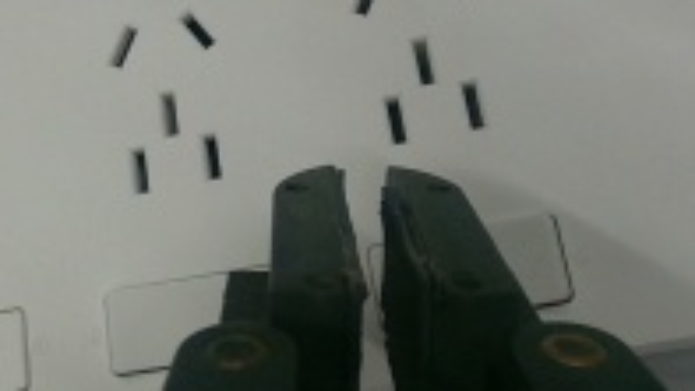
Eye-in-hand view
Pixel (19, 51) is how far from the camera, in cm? 13.7 cm from the camera.
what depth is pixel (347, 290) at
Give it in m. Depth: 0.072 m.
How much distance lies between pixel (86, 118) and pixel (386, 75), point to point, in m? Approximately 0.053 m.
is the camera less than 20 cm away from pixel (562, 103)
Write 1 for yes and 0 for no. 1
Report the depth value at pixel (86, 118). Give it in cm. It's roughly 13.3 cm from the lens.
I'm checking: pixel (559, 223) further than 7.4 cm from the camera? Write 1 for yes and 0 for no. 1
